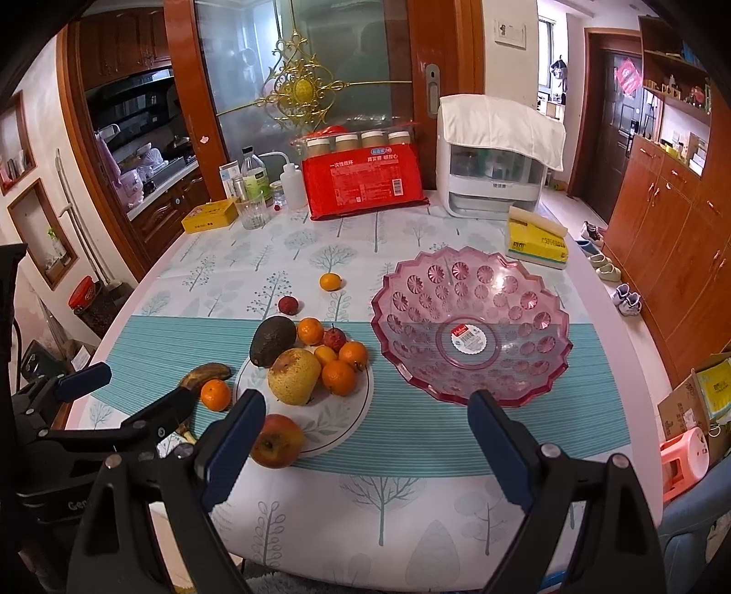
Q1. Report the point-to-point distance between the spot at (224, 241) and the avocado at (273, 341). Tell me briefly.
A1. Roughly 0.444 m.

Q2. Can you see a yellow pear? Yes or no?
A2. yes

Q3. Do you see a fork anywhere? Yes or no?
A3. no

Q4. Find an orange and give the pixel.
A4. (216, 394)

Q5. Let me know the depth of the spot at (595, 395). Tell me briefly.
A5. Looks like 0.296 m.

